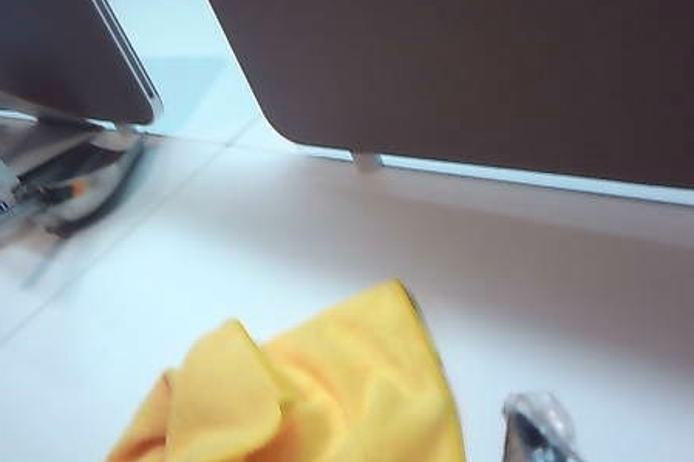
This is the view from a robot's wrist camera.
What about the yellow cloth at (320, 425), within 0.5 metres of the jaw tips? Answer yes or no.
Yes.
